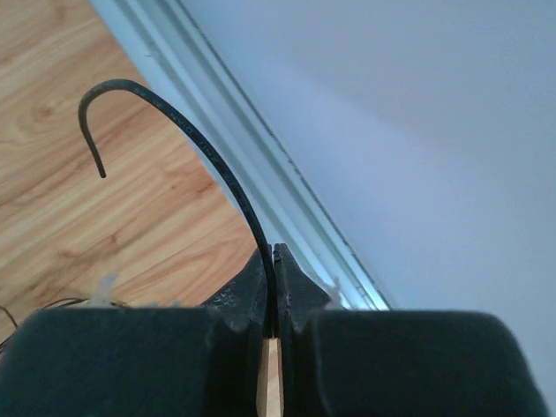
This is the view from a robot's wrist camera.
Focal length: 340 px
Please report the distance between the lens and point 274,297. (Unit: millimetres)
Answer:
It's 89 mm away.
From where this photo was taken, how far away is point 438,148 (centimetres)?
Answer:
Estimated at 17.0 cm.
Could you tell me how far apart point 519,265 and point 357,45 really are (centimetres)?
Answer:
approx 13.7 cm
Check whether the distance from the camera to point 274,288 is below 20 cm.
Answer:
Yes.
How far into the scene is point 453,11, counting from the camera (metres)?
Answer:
0.120 m or so.
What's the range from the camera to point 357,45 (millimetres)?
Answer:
The depth is 172 mm.
